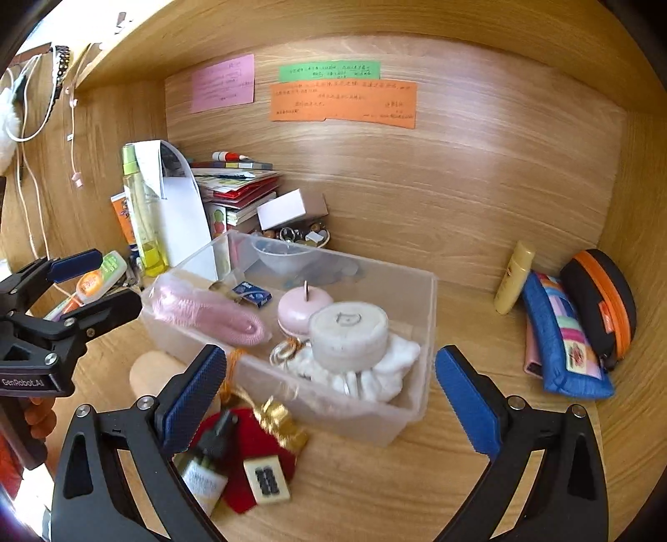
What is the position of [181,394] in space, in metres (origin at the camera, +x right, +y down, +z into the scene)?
(-0.048, 0.038, 0.068)

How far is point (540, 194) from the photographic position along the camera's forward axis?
9.57 inches

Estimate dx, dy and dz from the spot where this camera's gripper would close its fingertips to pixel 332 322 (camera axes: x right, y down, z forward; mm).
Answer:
(1, 0, 79)

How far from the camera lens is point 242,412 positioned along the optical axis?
0.543ft

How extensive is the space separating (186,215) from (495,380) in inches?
16.86

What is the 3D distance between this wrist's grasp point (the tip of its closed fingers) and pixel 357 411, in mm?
54

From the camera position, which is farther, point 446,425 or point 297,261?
point 297,261

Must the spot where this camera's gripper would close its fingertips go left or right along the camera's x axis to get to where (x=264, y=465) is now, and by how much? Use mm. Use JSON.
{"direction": "left", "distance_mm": 44}

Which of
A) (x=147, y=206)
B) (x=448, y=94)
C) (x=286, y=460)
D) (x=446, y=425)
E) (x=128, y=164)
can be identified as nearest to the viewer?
(x=286, y=460)

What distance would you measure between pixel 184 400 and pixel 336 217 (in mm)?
339

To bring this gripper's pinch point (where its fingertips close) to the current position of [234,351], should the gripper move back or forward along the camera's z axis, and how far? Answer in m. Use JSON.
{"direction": "forward", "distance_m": 0.031}

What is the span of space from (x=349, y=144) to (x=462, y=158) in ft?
0.493

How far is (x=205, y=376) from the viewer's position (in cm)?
8.4

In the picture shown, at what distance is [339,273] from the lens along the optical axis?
0.287m

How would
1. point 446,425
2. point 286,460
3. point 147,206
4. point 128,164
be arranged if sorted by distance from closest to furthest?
point 286,460 → point 446,425 → point 128,164 → point 147,206

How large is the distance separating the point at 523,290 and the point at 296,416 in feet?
1.010

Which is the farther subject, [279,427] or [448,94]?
[448,94]

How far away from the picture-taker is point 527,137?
0.215 meters

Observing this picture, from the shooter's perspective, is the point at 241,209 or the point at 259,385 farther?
the point at 241,209

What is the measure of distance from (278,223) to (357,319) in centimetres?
18.2

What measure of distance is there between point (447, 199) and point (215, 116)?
39.2cm

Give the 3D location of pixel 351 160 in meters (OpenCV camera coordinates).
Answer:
(0.029, -0.159, 0.326)

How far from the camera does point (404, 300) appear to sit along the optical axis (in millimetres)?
272

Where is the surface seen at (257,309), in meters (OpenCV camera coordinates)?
(-0.089, 0.038, 0.305)

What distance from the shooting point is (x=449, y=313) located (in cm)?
30.7

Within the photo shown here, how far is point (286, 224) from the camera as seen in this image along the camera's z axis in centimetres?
33.4

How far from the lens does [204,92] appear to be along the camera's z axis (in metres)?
0.325
